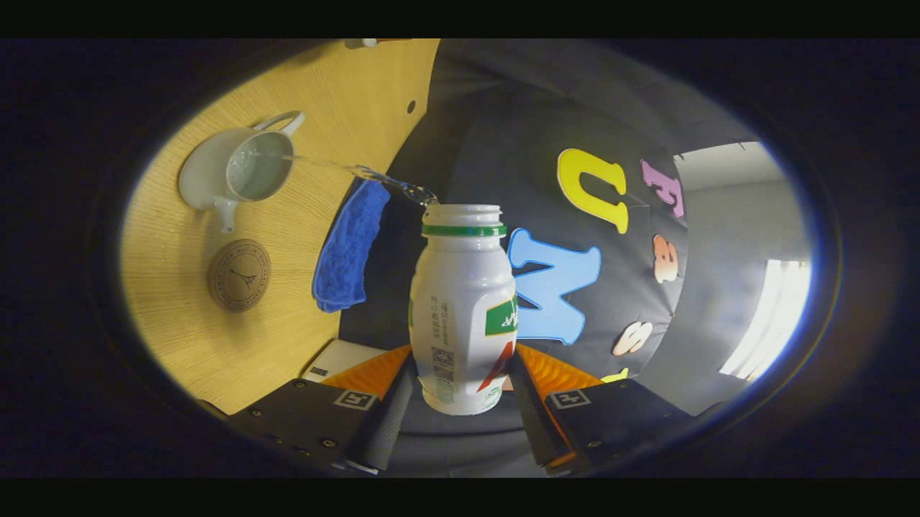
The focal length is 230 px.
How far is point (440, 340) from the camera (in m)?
0.100
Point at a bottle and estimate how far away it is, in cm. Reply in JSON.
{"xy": [461, 295], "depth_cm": 9.2}
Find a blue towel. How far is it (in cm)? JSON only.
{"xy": [336, 278], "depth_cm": 32.1}
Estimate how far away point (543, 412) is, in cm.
6.5
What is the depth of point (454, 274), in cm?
9.3
